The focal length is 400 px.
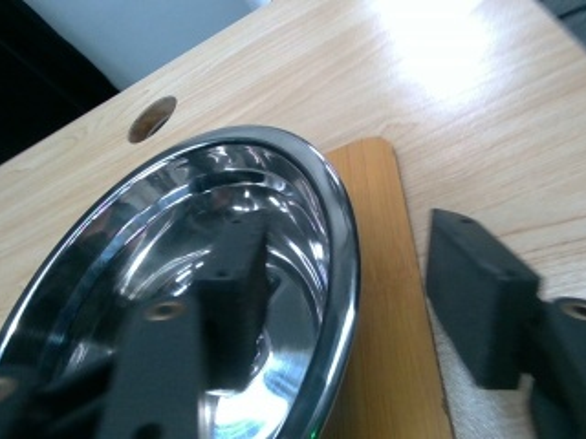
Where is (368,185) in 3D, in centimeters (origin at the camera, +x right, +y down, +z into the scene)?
(3.2, -1.4, 16.3)

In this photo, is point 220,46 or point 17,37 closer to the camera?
point 220,46

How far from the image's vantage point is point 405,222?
145 millimetres

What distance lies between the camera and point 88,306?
0.179m

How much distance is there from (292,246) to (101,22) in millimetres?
1806

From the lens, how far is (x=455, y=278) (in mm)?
83

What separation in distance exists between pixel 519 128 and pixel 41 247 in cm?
30.7

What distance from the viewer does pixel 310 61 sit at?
0.805ft

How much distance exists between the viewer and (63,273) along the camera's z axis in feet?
0.583

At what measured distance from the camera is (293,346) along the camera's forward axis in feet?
0.405

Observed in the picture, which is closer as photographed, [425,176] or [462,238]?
[462,238]

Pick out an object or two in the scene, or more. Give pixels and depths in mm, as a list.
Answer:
- steel bowl [163, 256]: 184 mm

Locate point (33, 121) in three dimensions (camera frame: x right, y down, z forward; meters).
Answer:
(-0.887, -0.337, 1.404)

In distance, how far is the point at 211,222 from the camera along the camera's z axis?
0.588ft

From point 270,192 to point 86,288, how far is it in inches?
3.68

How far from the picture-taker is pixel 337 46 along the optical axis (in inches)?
9.37

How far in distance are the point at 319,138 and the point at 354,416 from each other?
0.425 feet

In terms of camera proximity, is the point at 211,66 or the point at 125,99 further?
the point at 125,99
